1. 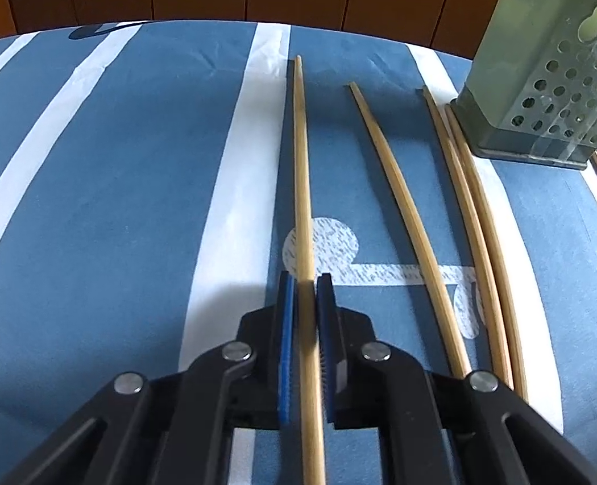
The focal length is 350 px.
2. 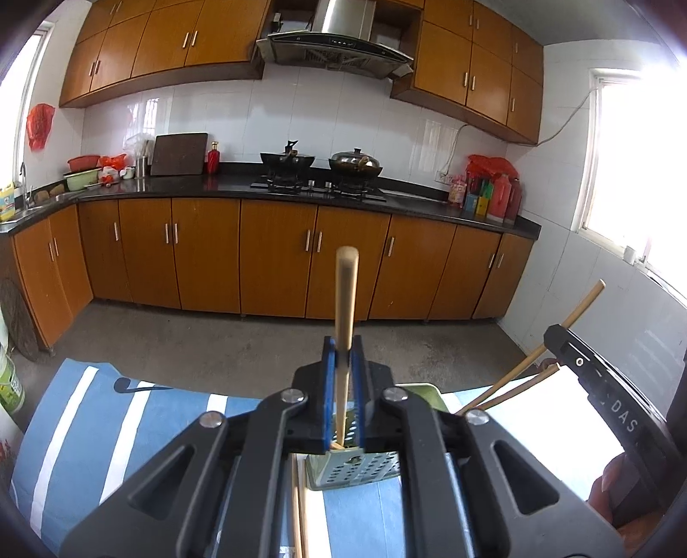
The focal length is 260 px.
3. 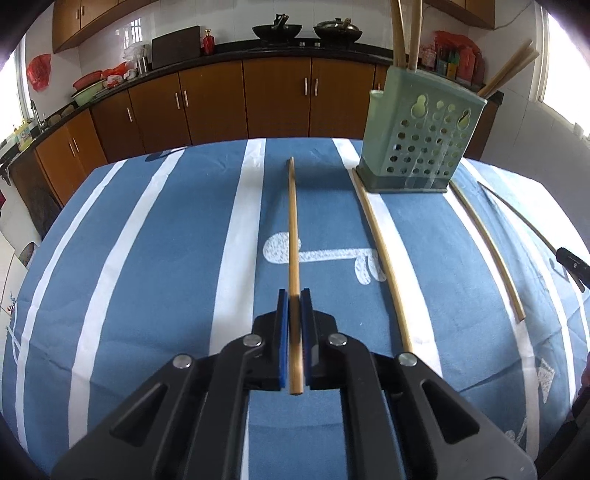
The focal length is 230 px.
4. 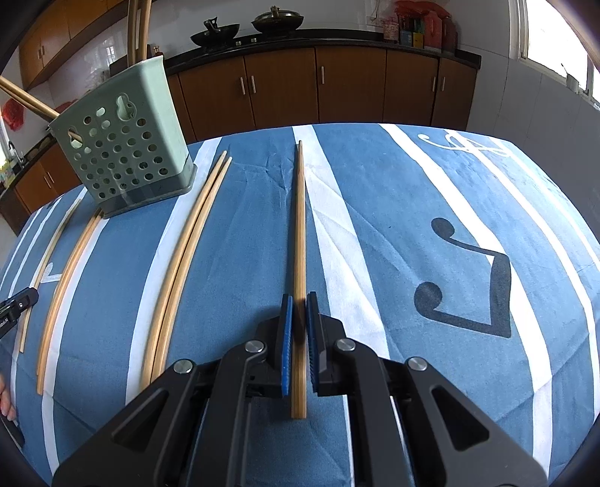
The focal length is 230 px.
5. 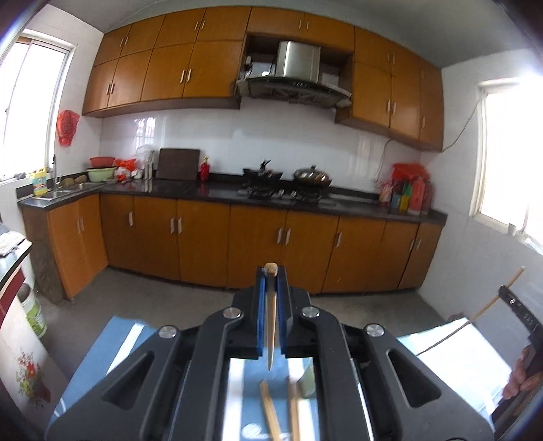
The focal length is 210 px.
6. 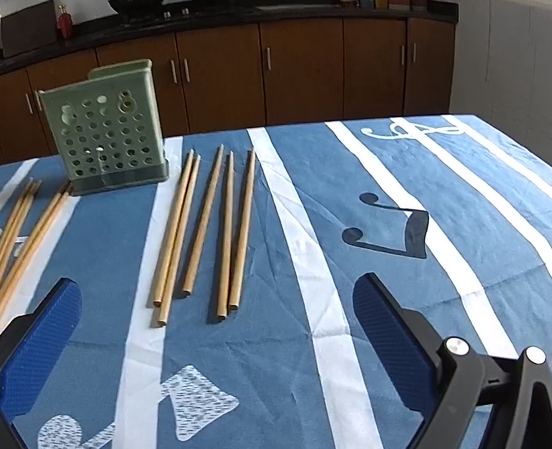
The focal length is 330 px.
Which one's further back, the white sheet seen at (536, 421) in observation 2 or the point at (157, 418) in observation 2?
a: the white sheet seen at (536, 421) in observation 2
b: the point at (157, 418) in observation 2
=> a
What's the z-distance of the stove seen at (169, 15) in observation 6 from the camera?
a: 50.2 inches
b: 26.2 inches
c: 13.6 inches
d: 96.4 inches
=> a
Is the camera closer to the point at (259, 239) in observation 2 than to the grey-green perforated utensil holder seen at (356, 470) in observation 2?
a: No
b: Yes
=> a
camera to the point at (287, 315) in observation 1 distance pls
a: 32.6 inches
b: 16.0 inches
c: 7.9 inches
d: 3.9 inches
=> d
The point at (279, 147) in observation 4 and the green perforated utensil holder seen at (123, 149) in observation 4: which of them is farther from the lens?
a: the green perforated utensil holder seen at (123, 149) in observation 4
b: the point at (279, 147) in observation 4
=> b
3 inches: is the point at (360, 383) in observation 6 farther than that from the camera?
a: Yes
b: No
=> a
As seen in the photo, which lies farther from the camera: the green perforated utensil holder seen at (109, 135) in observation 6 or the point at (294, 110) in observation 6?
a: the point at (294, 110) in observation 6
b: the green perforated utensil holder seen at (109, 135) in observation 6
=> a
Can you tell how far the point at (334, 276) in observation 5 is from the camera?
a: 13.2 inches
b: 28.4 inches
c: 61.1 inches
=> c
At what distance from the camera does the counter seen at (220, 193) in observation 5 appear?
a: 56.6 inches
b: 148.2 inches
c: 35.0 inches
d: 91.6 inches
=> a
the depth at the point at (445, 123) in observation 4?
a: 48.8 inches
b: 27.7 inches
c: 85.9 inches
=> a
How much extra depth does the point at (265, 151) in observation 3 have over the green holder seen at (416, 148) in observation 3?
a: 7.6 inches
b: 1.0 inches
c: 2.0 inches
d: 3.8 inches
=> d
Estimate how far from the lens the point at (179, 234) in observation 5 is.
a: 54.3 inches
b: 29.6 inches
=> a
